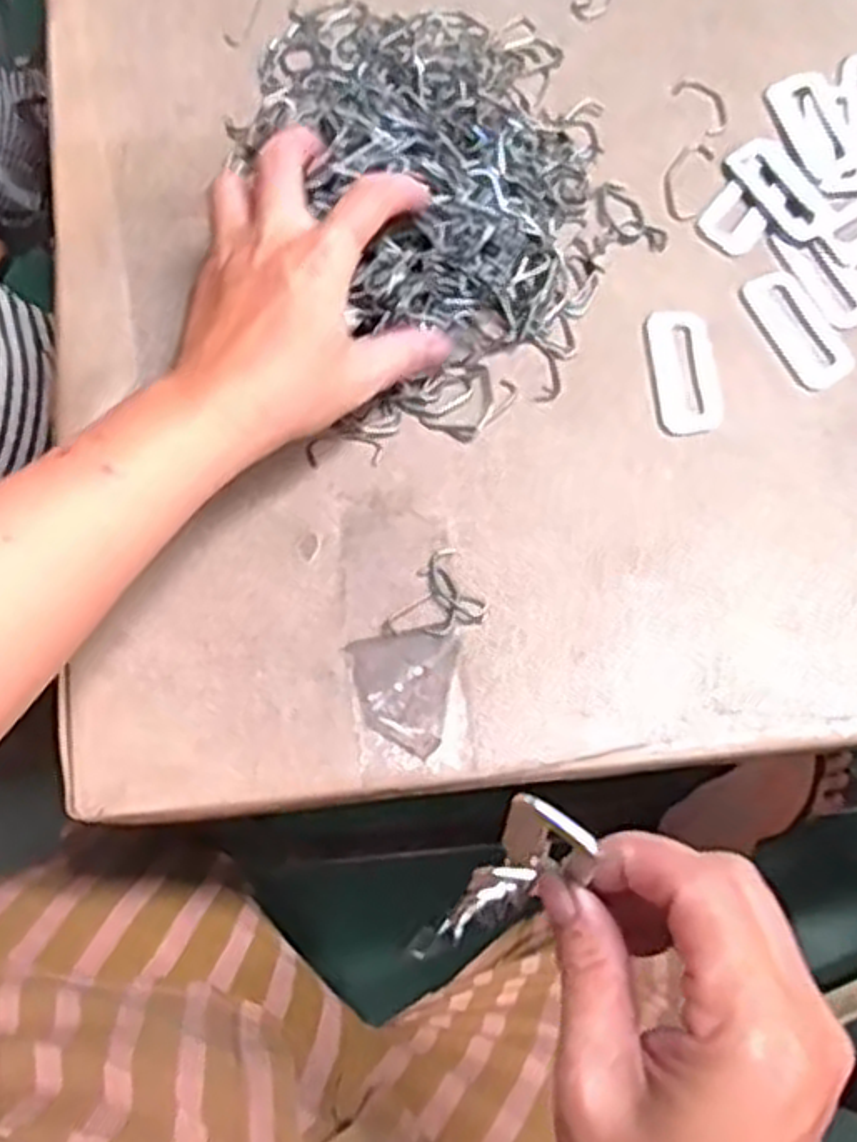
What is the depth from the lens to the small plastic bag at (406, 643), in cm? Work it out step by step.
Edge pixels: (446, 549), (382, 739)
Physical size parallel to the image plane ≈ 8.4 cm
Apparent size = sqrt((446 - 382)^2 + (739 - 549)^2) = 200 px
Focal length ≈ 1080 px
Depth = focal length * physical size / apparent size = 1080 * 8.4 / 200 = 45.4 cm
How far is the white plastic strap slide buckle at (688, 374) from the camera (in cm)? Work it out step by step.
Edge pixels: (673, 310), (693, 436)
Physical size parallel to the image plane ≈ 5.7 cm
Apparent size = sqrt((693 - 673)^2 + (436 - 310)^2) = 128 px
Depth = focal length * physical size / apparent size = 1080 * 5.7 / 128 = 48.1 cm
